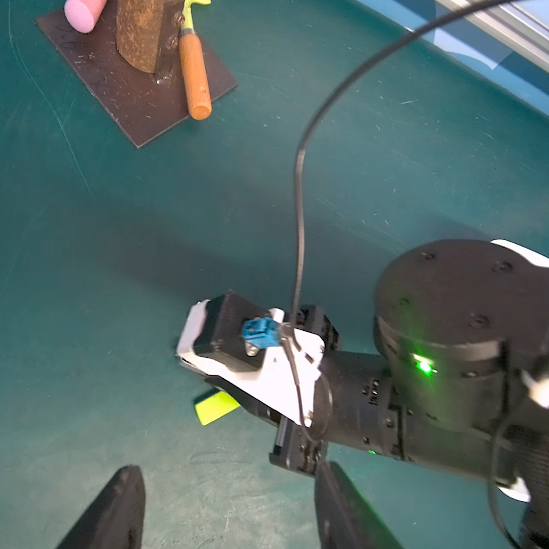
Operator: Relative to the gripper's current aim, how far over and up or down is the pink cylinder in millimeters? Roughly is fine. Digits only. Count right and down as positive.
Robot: -127, -145
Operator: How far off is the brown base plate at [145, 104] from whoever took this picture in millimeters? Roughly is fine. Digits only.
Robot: 324
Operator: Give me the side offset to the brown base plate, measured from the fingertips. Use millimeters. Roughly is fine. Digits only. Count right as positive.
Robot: -84
